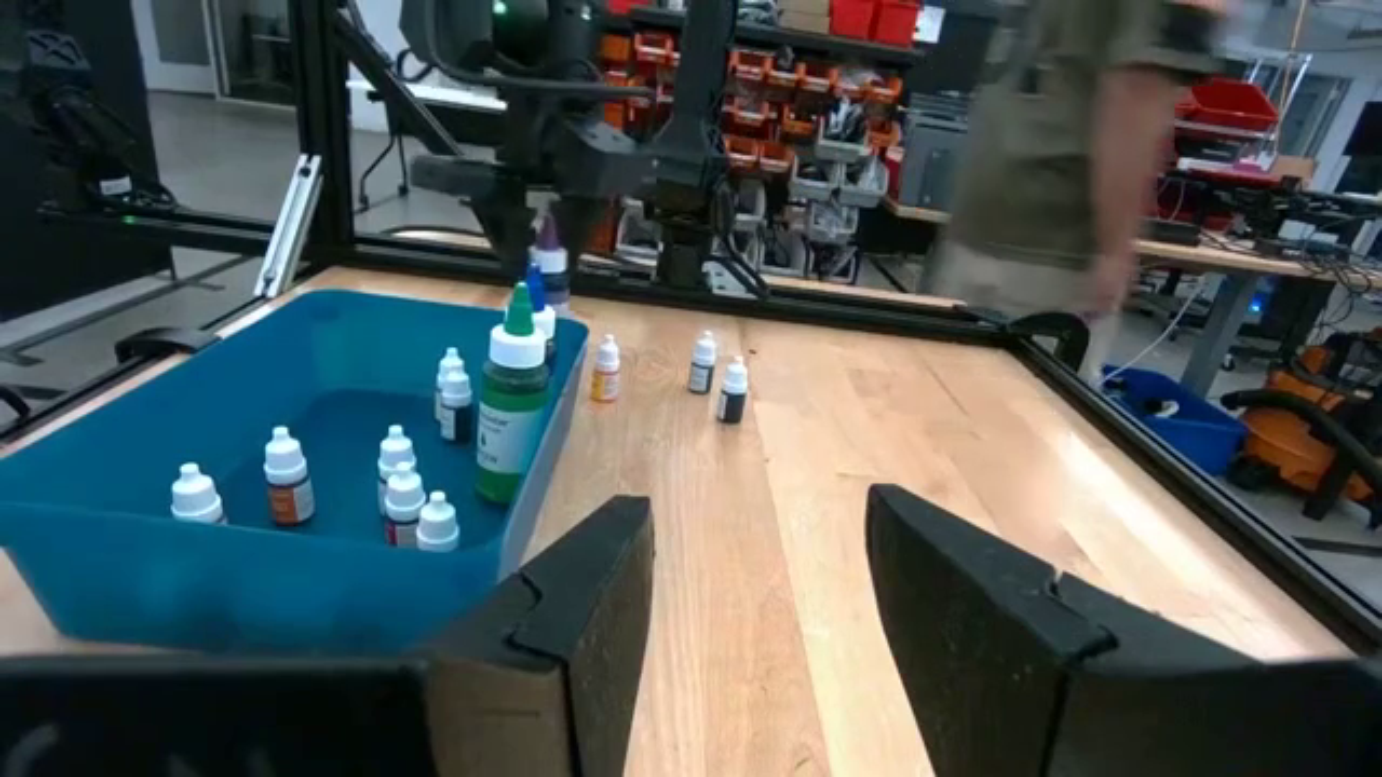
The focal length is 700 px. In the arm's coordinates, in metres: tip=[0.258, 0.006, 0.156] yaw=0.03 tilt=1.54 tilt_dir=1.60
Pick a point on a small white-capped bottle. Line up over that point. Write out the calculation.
Small white-capped bottle: at (195, 486)
Going straight down, the gripper lands: below the image
Error right in the image ~ -0.197 m
Error up in the image ~ 0.144 m
Image right, in the arm's axes = (cos(yaw), sin(yaw)) = (cos(0.03), sin(0.03)) = (1.000, 0.030)
Image up, in the arm's axes = (-sin(yaw), cos(yaw)) = (-0.030, 1.000)
Move = error right * image right + error up * image up = -0.197 * (1.000, 0.030) + 0.144 * (-0.030, 1.000) = (-0.201, 0.138) m
Target = tip + move = (0.258, 0.006) + (-0.201, 0.138) = (0.057, 0.144) m
Distance to move = sqrt((-0.201)**2 + 0.138**2) = 0.244 m
Lined up already (within 0.02 m)? 0.244 >= 0.02, so no
